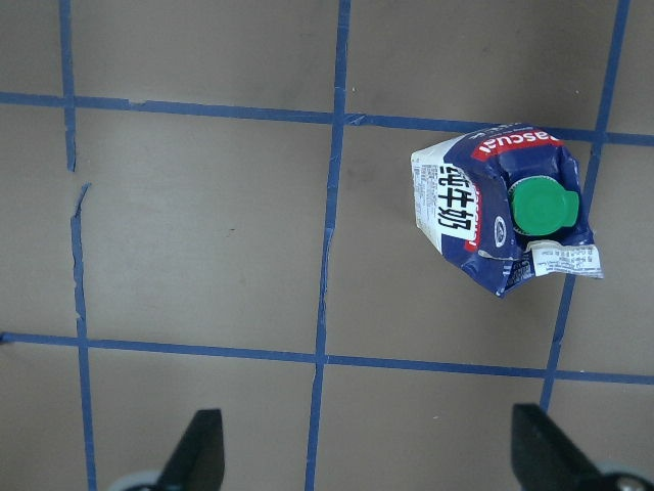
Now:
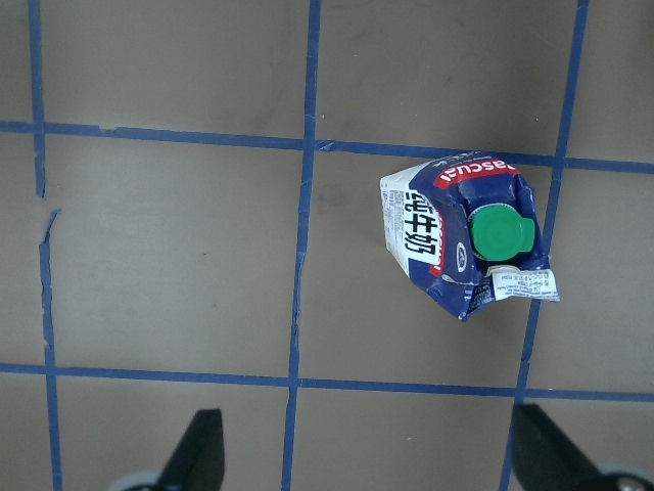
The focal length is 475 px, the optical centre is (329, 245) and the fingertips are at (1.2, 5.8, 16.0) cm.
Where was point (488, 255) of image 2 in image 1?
[528, 230]
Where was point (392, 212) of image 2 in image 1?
[425, 187]
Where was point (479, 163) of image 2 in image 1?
[520, 134]
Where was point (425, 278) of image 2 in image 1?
[459, 254]
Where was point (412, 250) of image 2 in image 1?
[445, 225]
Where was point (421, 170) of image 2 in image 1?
[457, 142]
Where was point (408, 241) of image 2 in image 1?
[441, 217]
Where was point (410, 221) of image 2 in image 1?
[444, 196]
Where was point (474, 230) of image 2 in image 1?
[515, 204]
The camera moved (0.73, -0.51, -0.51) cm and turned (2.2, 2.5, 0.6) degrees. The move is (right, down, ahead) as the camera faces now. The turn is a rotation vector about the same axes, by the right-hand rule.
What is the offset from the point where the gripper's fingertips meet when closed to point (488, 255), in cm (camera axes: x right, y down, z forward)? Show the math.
Match in image 1: (528, 230)
Lens distortion: small
With the camera's turn undone = (528, 230) rotated by (-2.2, -2.5, -0.6) degrees = (504, 246)
Shift in x = 504 − 488 = 16 px
Pixels from centre = 504 − 329 = 175 px
Depth = (focal length × move right − pixels from centre × move ahead) / shift = (475 × 0.73 − 175 × (-0.51)) / 16 = (346.75 − (-89.25)) / 16 = 436 / 16 = 27.2 cm
Right of the camera = (x − centre x) × depth / focal length = (488 − 329) × 27.2 / 475 = 9.1 cm
Down from the camera = (y − centre y) × depth / focal length = (255 − 245) × 27.2 / 475 = 0.6 cm
From the fingertips = (right, down, depth) − fingertips = (9.1, 0.6, 27.2) − (1.2, 5.8, 16.0) = (7.9, -5.2, 11.2) cm
Between the fingers? no
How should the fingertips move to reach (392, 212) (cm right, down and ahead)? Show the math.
Match in image 1: (425, 187)
Lens distortion: small, but the parallax is too slight for a reliable depth
Depth ≈ 38.8 cm
Right of the camera = (x − centre x) × depth / focal length = (392 − 329) × 38.8 / 475 = 5.1 cm
Down from the camera = (y − centre y) × depth / focal length = (212 − 245) × 38.8 / 475 = -2.7 cm
From the fingertips = (right, down, depth) − fingertips = (5.1, -2.7, 38.8) − (1.2, 5.8, 16.0) = (3.9, -8.5, 22.8) cm
Between the fingers? no
